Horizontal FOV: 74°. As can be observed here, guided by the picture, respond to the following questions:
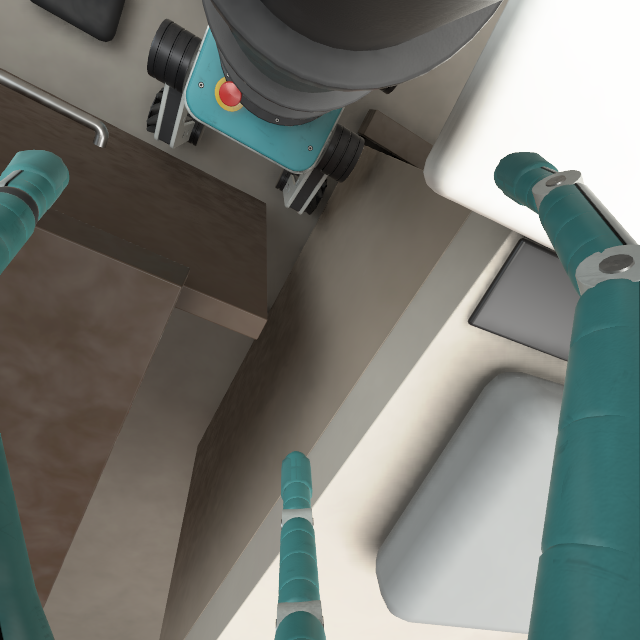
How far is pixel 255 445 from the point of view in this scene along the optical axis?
0.79 metres

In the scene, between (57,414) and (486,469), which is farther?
(57,414)

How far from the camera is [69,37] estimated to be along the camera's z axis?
907 mm

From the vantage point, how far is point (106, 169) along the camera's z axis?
0.66m

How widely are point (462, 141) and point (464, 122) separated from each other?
12 millimetres

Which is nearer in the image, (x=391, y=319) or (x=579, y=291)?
(x=579, y=291)

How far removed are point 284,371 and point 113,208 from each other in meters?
0.41

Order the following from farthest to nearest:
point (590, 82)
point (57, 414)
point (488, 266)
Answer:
point (57, 414) > point (488, 266) > point (590, 82)

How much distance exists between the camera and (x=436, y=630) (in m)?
0.65

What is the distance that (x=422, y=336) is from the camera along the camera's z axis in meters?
0.43

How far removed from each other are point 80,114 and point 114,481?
1.33m

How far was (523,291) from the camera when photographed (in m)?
0.38

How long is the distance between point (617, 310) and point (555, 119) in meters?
0.27

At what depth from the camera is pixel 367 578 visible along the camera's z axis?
1.872ft

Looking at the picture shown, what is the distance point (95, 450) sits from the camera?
458mm

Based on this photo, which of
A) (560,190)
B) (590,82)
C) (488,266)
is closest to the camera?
(560,190)

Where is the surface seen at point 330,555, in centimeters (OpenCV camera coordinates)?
(1.3, 30.0, 53.9)

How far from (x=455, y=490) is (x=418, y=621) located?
7.07 inches

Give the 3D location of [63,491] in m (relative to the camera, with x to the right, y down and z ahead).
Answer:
(-0.291, 0.194, 0.479)

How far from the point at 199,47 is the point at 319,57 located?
0.67 metres

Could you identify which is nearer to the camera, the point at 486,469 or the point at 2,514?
the point at 2,514

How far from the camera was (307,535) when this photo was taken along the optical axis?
0.17 meters

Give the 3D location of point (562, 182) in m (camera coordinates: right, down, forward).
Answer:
(0.069, -0.039, 0.120)
